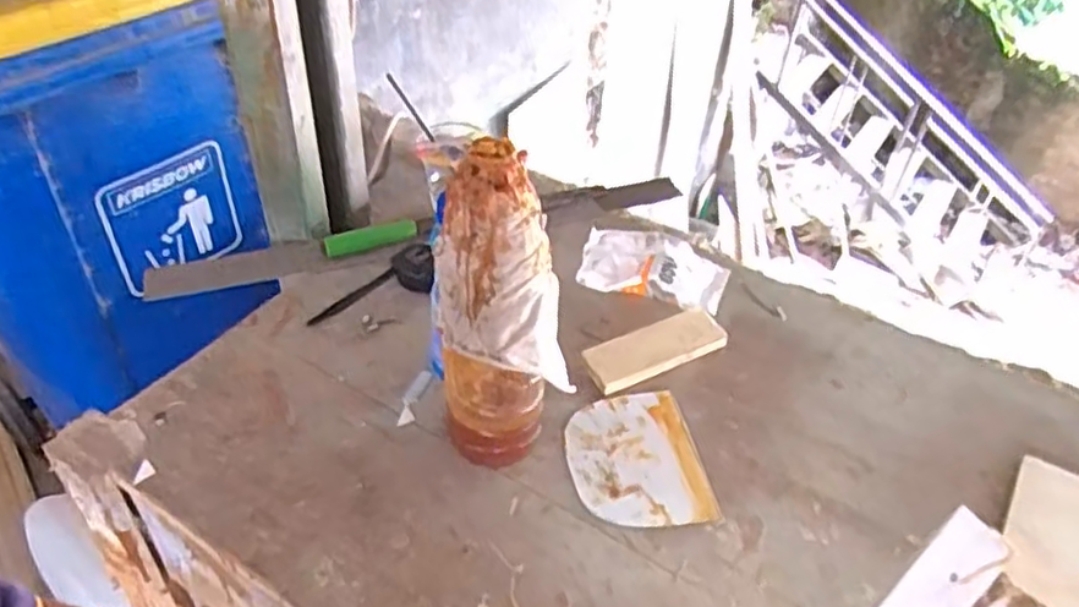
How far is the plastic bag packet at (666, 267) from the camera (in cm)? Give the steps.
Edges: (582, 251), (726, 282)
Actual size ~ 16.7 cm
Size in the image = sqrt((726 - 582)**2 + (282 - 251)**2) = 147 px
Focal length ~ 810 px
Distance from the camera = focal length * actual size / size in the image = 810 * 16.7 / 147 = 92.0 cm
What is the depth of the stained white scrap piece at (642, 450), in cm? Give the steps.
Edges: (566, 460), (700, 460)
Actual size ~ 12.5 cm
Size in the image = 700 - 566 = 134 px
Distance from the camera = focal length * actual size / size in the image = 810 * 12.5 / 134 = 75.6 cm
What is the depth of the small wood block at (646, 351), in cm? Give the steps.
Edges: (590, 375), (717, 323)
Actual size ~ 14.3 cm
Size in the image = sqrt((717 - 590)**2 + (375 - 323)**2) = 137 px
Distance from the camera = focal length * actual size / size in the image = 810 * 14.3 / 137 = 84.5 cm
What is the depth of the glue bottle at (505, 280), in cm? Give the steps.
Edges: (479, 137), (515, 462)
Actual size ~ 26.1 cm
Size in the image = sqrt((515 - 479)**2 + (462 - 137)**2) = 327 px
Distance from the camera = focal length * actual size / size in the image = 810 * 26.1 / 327 = 64.7 cm
